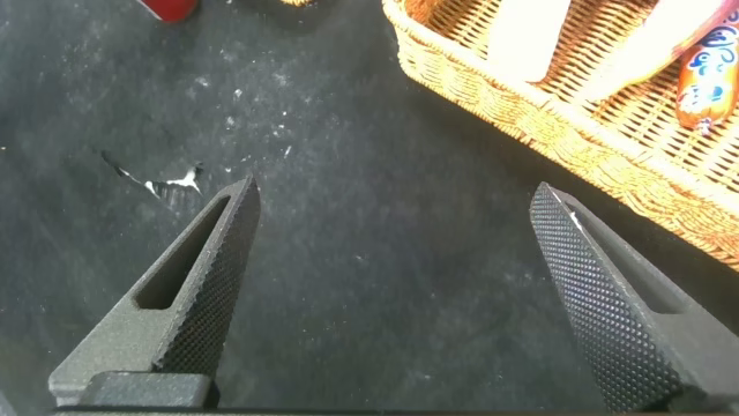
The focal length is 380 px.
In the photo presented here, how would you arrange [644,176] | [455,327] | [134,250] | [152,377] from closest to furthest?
[152,377], [644,176], [455,327], [134,250]

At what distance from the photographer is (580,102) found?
0.263 metres

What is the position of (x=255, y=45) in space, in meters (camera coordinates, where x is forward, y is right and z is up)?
(0.355, -0.106, 0.158)

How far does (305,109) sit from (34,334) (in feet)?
1.072

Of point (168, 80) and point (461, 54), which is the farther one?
point (168, 80)

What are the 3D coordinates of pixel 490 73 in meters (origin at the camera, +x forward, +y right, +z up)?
(0.223, 0.074, 0.083)

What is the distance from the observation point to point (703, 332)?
0.072 metres

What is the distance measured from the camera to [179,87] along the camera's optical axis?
367 millimetres

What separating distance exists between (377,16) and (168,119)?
0.220 m

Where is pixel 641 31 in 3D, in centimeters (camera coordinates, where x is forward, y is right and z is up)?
(22.4, 16.6, 10.9)

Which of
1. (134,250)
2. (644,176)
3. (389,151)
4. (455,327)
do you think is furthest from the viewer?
(134,250)

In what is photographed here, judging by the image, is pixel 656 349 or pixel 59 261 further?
pixel 59 261

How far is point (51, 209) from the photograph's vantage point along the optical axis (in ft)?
1.225

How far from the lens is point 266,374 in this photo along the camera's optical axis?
0.283 metres

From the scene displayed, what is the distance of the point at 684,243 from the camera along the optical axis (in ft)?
0.762

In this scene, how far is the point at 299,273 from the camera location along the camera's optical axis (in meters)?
0.294

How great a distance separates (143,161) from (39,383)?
8.55 inches

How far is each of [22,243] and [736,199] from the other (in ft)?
1.838

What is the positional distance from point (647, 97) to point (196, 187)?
35.7 cm

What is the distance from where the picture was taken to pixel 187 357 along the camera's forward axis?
0.252 feet

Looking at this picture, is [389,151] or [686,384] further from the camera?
[389,151]

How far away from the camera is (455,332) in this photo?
0.839ft

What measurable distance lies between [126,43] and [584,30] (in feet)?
1.445
